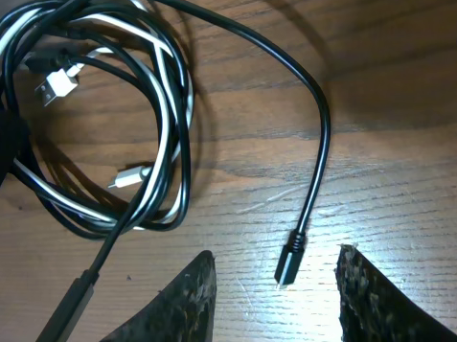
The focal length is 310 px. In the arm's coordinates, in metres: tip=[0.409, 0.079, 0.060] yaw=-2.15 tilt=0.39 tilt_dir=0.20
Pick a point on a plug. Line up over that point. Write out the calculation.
Plug: at (292, 254)
Spot straight below the gripper: (306, 218)
Gap right in the image ≈ -0.007 m
Gap up in the image ≈ -0.020 m
Image right, in the arm's axes = (cos(yaw), sin(yaw)) = (cos(-2.15), sin(-2.15)) = (-0.547, -0.837)
Image up, in the arm's axes = (-sin(yaw), cos(yaw)) = (0.837, -0.547)
Move = gap right * image right + gap up * image up = -0.007 * (-0.547, -0.837) + (-0.020) * (0.837, -0.547) = (-0.013, 0.017) m
Goal = tip + move = (0.409, 0.079) + (-0.013, 0.017) = (0.396, 0.096) m
Length of the move = sqrt((-0.013)^2 + 0.017^2) = 0.021 m
Already lined up (within 0.02 m)? 0.021 >= 0.02, so no
